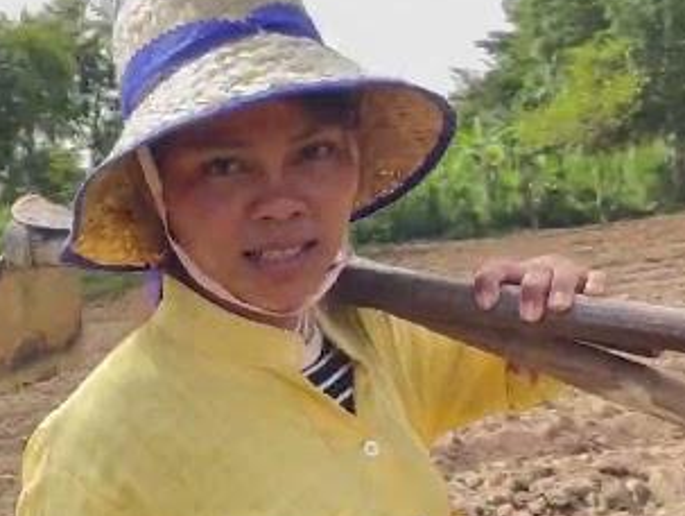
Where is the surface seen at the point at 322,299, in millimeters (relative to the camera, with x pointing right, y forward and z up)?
(-16, 1004, -32)

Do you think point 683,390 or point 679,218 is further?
point 679,218

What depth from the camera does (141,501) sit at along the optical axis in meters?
0.78

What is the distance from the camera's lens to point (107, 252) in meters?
0.97

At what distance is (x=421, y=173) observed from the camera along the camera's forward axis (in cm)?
113

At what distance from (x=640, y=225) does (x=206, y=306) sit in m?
8.42

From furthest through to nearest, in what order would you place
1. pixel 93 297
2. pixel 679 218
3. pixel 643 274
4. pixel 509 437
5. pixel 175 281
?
pixel 679 218 → pixel 643 274 → pixel 509 437 → pixel 93 297 → pixel 175 281

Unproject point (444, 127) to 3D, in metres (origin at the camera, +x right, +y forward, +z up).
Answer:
(0.08, 1.06, 0.11)

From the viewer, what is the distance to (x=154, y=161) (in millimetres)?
892

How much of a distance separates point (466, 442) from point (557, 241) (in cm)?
449

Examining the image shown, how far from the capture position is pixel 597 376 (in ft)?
3.18

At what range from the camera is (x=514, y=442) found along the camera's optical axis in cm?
447

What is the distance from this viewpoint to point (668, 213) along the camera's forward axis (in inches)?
355

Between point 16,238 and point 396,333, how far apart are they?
67 centimetres

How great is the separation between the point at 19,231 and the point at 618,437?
3258 millimetres

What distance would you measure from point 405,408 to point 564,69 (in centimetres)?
832

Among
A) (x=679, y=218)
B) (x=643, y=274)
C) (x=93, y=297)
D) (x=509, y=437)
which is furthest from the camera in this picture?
(x=679, y=218)

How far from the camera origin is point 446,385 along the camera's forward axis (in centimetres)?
108

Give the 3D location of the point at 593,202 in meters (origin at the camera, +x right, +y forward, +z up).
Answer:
(1.74, 9.16, 0.39)

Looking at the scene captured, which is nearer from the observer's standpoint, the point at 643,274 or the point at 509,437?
the point at 509,437

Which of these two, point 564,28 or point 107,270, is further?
point 564,28

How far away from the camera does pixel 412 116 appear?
3.45ft

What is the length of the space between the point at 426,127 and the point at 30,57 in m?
6.79
